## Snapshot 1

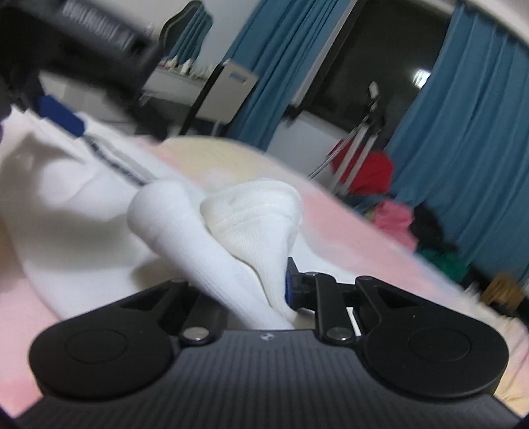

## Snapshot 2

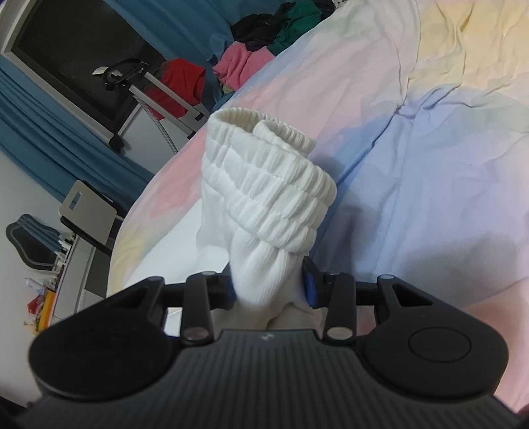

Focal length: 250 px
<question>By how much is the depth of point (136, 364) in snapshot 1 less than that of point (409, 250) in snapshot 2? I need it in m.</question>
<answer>0.10 metres</answer>
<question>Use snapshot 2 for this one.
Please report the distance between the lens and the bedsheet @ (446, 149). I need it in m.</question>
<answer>0.16 metres</answer>
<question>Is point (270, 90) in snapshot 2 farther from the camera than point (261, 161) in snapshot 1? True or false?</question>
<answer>False</answer>
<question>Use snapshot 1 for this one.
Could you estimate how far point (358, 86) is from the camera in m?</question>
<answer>1.70 metres</answer>
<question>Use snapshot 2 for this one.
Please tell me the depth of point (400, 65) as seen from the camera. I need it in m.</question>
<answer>0.24 metres</answer>
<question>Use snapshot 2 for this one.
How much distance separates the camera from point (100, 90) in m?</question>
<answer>1.40 metres</answer>
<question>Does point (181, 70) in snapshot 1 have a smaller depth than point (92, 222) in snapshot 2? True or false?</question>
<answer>False</answer>
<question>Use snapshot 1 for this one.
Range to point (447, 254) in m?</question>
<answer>1.09 metres</answer>
